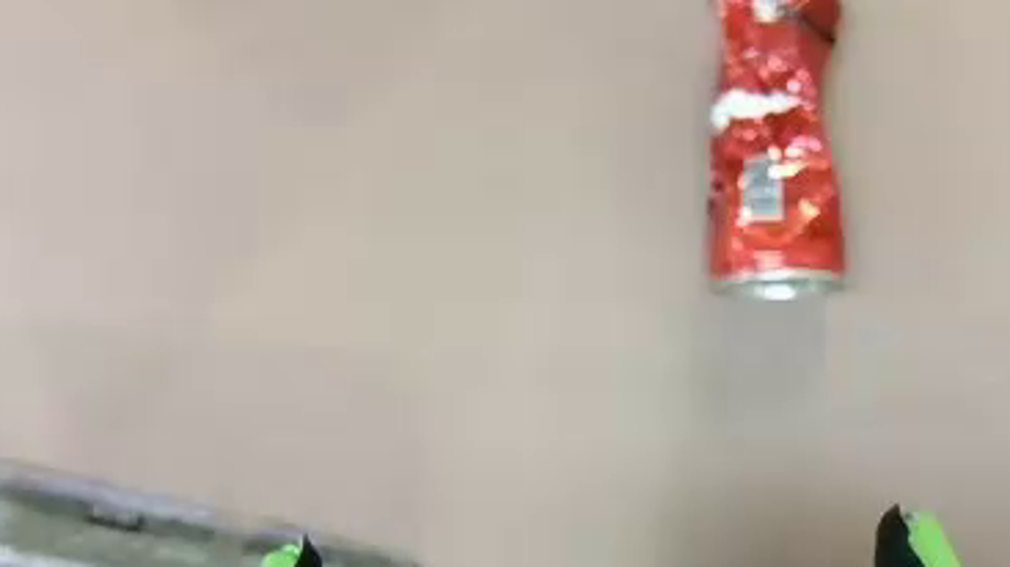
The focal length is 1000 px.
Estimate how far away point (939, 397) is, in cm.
37.1
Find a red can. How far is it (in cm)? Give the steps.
Position in the image: (780, 155)
Edge pixels: (711, 125), (826, 125)
Span in the image = 826 - 711 = 115 px
Real span ≈ 4.3 cm
Distance = focal length * real span / span in the image = 1000 * 4.3 / 115 = 37.4 cm
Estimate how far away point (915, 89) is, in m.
0.384
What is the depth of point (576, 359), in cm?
40.7
